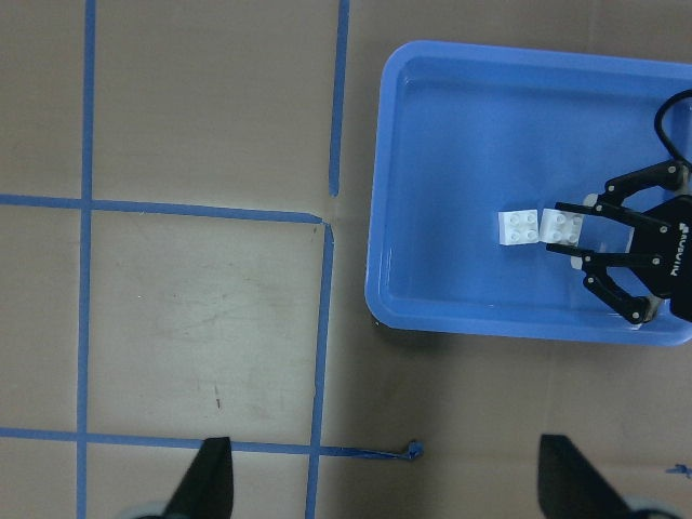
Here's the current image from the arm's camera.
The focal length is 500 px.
### How much farther forward along the gripper's pointing direction is the tray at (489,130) than the fingertips?
A) 35.0 cm
B) 18.2 cm
A) 35.0 cm

### I'm trying to aim at the tray — tell me the sideways and up/down shift.
A) left by 12.2 cm, then up by 14.7 cm
B) right by 12.2 cm, then down by 14.7 cm
C) left by 12.2 cm, then down by 14.7 cm
D) right by 12.2 cm, then up by 14.7 cm
D) right by 12.2 cm, then up by 14.7 cm

